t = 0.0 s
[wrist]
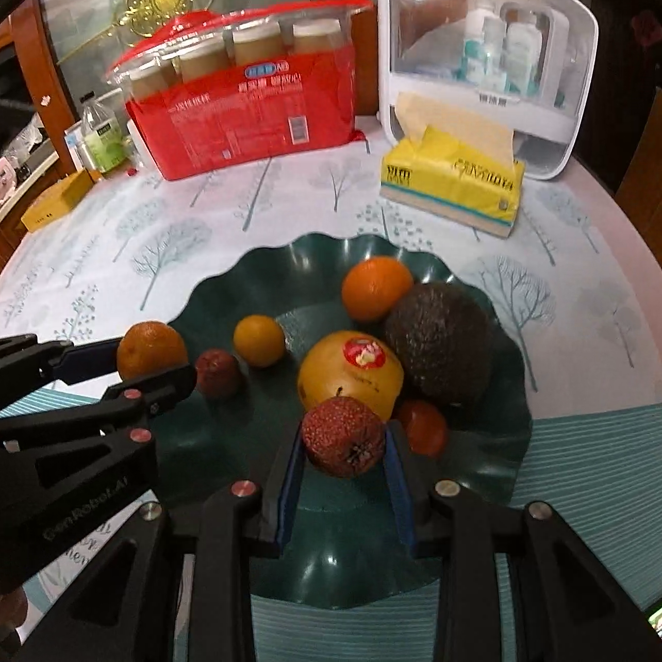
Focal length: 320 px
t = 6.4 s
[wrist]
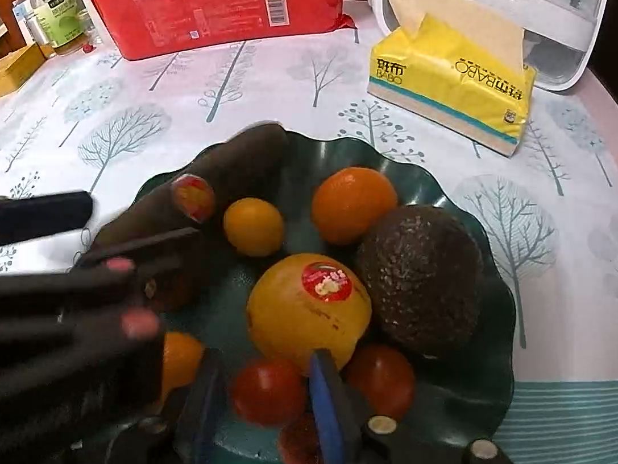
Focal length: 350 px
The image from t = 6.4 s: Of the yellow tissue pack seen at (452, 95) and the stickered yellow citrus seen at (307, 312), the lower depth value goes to the stickered yellow citrus.
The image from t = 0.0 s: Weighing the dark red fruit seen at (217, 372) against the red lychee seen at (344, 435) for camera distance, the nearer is the red lychee.
